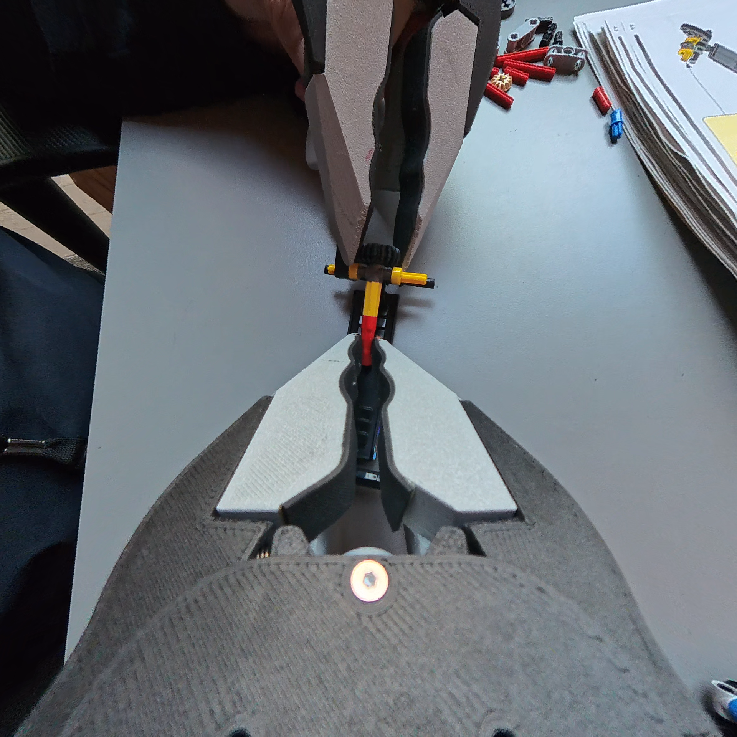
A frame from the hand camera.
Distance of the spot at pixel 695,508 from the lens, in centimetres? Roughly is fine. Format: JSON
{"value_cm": 13}
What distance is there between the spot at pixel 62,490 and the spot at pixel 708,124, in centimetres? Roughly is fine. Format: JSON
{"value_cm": 40}
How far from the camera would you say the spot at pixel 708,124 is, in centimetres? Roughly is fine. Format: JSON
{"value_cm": 16}
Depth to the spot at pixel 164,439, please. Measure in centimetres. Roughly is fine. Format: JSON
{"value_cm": 16}
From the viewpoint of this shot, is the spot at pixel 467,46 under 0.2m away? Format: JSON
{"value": true}
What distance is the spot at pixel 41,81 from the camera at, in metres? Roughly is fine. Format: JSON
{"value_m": 0.21}
